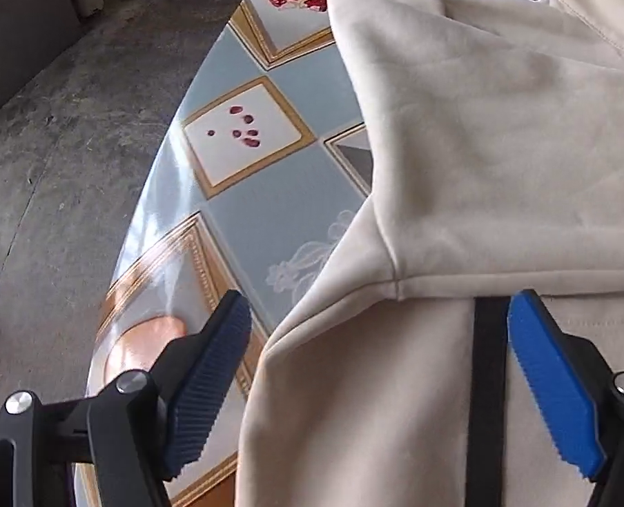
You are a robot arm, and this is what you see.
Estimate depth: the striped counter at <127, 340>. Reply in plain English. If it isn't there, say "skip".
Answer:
skip
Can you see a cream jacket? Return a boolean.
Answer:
True
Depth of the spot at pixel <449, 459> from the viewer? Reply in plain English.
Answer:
Estimated at 14.6cm.
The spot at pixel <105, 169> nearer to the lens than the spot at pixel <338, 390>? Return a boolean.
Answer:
False
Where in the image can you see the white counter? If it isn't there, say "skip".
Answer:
skip
